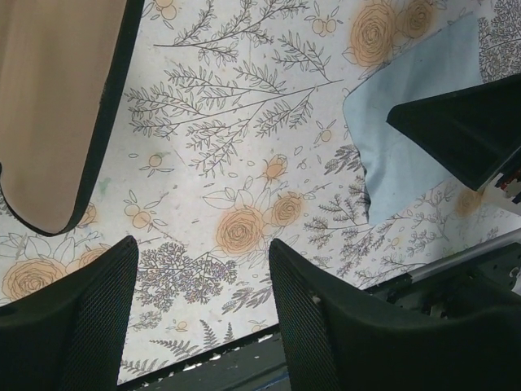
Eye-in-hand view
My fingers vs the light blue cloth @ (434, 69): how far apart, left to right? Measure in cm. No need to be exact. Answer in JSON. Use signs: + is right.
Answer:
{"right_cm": 18}
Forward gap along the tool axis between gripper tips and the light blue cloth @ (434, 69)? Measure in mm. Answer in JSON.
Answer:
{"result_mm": 178}
